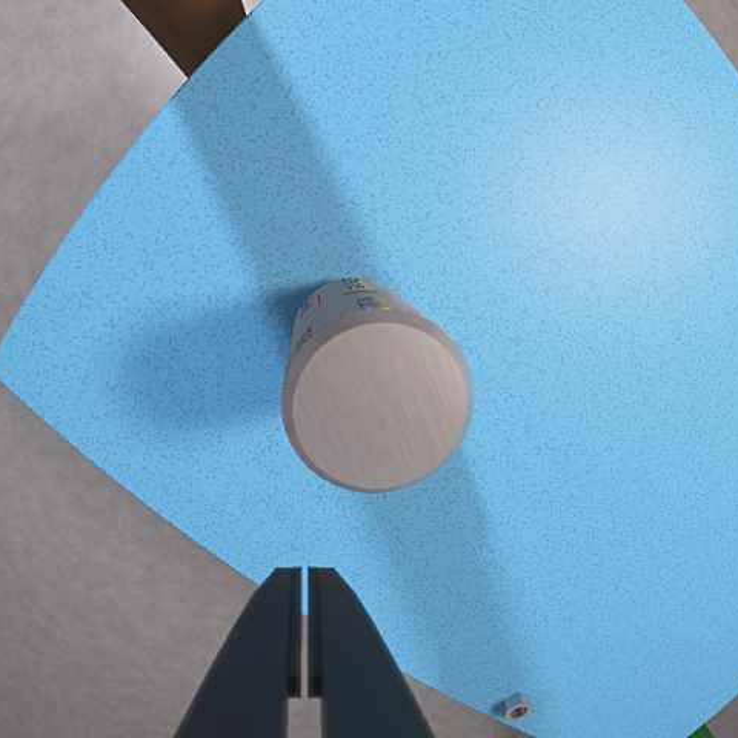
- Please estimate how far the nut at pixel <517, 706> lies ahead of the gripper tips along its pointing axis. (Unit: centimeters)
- 18.4 centimeters.
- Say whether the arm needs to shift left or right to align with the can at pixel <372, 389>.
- Right.
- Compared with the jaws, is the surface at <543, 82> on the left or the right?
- Right.
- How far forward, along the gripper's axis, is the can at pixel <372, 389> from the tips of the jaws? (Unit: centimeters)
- 6.9 centimeters.
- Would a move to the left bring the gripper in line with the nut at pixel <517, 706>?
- No.
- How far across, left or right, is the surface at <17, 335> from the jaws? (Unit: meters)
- 0.180 meters left.
